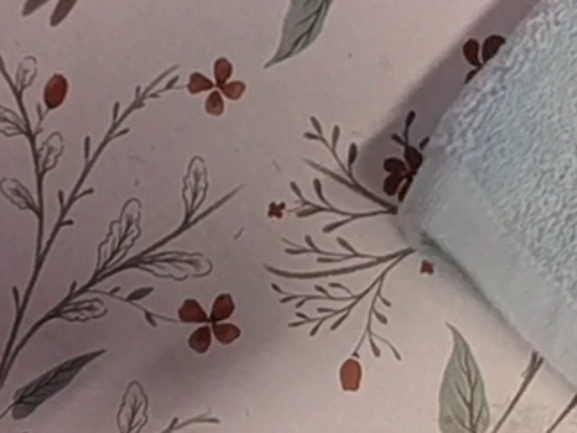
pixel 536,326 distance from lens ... 5.8 inches
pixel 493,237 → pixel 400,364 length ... 1.5 inches
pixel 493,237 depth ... 5.7 inches
